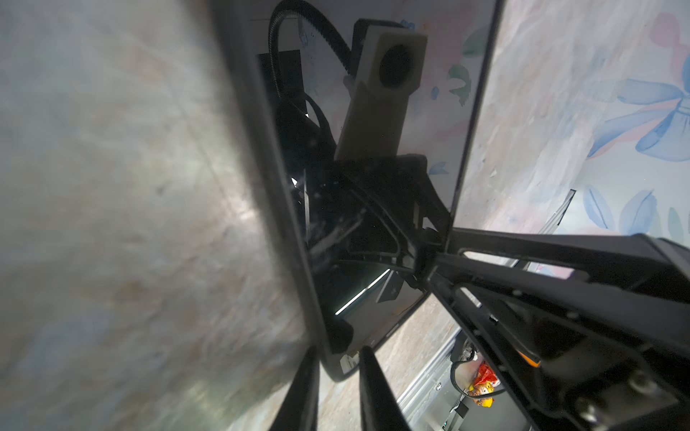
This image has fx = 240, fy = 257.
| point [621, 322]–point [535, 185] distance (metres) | 0.201 |
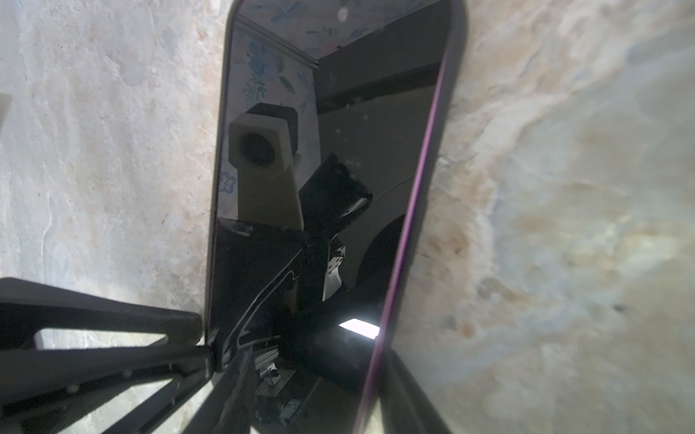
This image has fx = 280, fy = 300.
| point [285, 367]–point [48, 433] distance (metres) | 0.098 |
